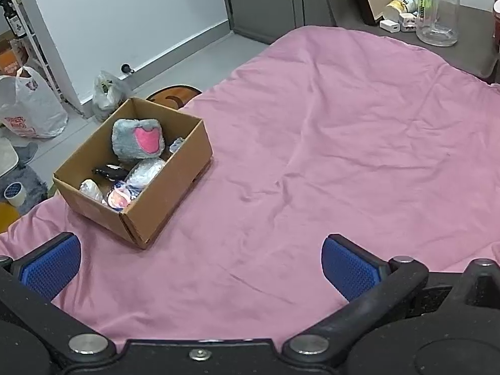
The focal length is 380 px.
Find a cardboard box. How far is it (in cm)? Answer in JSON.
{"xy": [139, 223], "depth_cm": 48.3}
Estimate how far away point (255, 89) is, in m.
0.733
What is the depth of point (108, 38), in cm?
154.8
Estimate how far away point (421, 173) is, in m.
0.484
